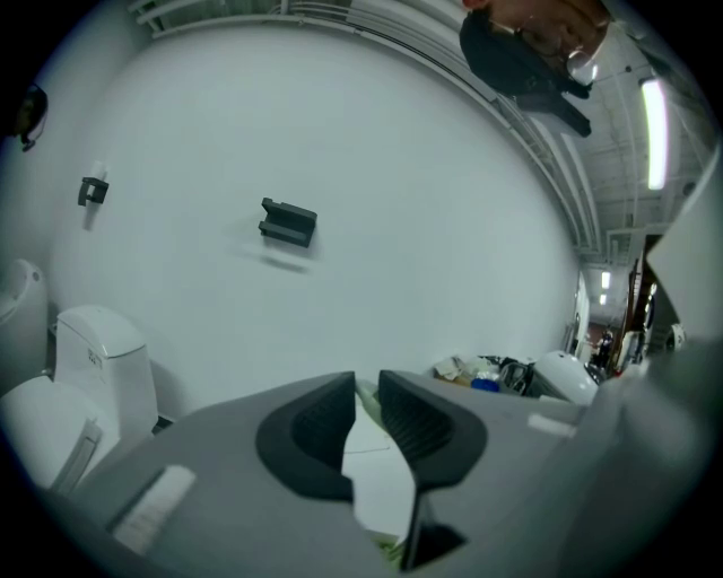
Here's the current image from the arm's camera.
Prompt: The spot at pixel (264, 338) or the spot at pixel (348, 351): which one is nearer the camera? Answer in JSON.
Response: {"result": "spot at pixel (264, 338)"}

Prompt: Tell me how far into the scene the spot at pixel (259, 231) sits, measured from the camera. Measure in inches. Answer in JSON.
Response: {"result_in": 20.4}

Prompt: Which of the two, the spot at pixel (470, 377) or the spot at pixel (333, 137), is further from the camera? Answer in JSON.
Response: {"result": "spot at pixel (470, 377)"}

Prompt: Distance of the spot at pixel (267, 375) from camera < 9 inches? Answer in JSON.
Response: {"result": false}

Prompt: Now find how far the spot at pixel (264, 338) is from the spot at pixel (267, 375). Measure in inches. Answer in JSON.
Response: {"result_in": 6.3}

Prompt: From the camera, how far is the spot at pixel (257, 374)? Measure in inches. Answer in JSON.
Response: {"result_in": 21.8}

Prompt: How far is the spot at pixel (348, 351) from the spot at pixel (259, 231)? Measure in inches. Answer in JSON.
Response: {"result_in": 22.0}

